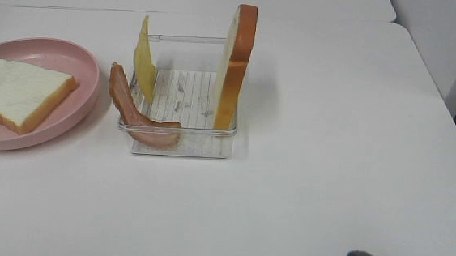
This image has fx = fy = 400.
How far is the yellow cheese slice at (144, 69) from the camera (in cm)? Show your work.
Actual span ≈ 8.5 cm
Opposite edges: (140, 34), (149, 102)
Apparent span = √((149 - 140)² + (102 - 34)²) = 69 px
Distance from the camera = focal length × actual span / apparent span = 400 × 8.5 / 69 = 49.3 cm
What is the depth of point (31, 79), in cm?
52.9
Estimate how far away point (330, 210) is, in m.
0.434
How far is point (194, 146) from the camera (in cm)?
47.1
